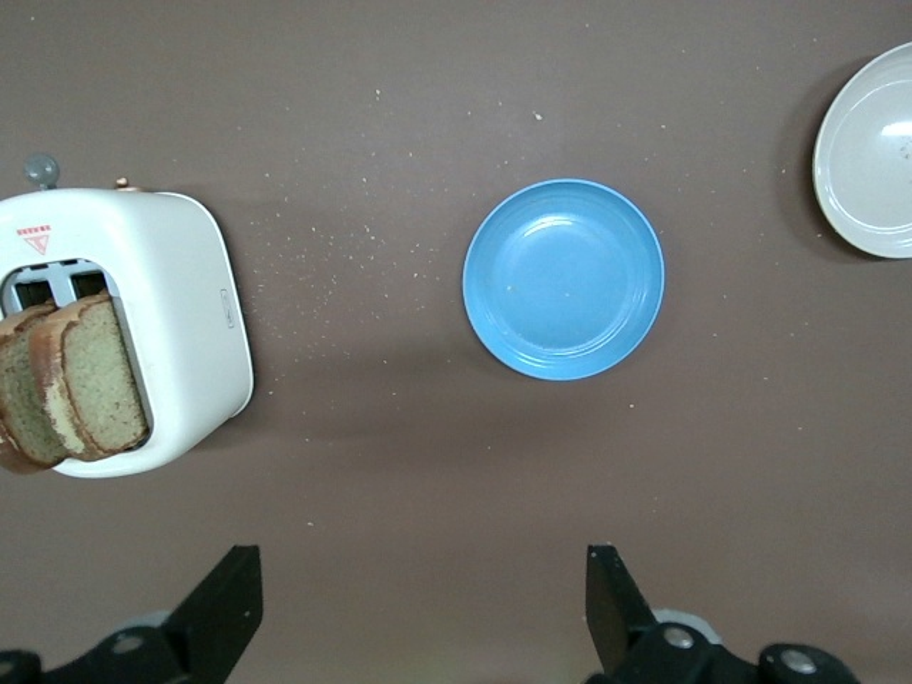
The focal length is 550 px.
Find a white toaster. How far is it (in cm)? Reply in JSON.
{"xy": [178, 285], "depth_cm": 44.0}
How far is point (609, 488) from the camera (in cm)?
61.6
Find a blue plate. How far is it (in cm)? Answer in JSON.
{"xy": [563, 278], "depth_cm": 55.8}
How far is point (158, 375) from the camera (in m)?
0.417
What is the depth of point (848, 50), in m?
0.520
